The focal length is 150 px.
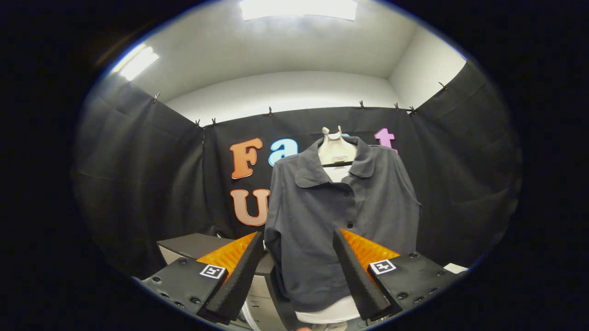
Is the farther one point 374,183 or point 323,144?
point 323,144

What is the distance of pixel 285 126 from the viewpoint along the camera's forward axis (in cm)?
121.9

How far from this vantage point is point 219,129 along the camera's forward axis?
127.5 centimetres

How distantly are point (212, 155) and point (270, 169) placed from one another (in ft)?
1.94

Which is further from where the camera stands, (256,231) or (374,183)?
(256,231)

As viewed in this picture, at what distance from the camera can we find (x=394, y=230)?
1.101 feet

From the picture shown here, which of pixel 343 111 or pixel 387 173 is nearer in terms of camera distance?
pixel 387 173

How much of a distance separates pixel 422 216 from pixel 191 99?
3.45m

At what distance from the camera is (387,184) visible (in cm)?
38.4

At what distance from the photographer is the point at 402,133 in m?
1.04

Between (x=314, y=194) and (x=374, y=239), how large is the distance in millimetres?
231

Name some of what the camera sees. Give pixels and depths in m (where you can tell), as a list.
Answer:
- buttoned shirt (343,220): 0.368 m
- grey box (195,246): 0.471 m
- pale hanger form (336,149)

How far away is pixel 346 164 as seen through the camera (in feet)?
1.45

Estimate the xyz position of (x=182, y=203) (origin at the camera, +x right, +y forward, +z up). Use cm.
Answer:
(-89.0, 87.9, -28.5)

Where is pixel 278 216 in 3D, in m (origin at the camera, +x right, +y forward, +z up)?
(-0.052, 0.375, -0.135)

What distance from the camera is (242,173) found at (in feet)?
3.84

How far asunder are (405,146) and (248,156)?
1314 millimetres

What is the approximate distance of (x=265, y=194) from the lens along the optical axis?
1099 millimetres
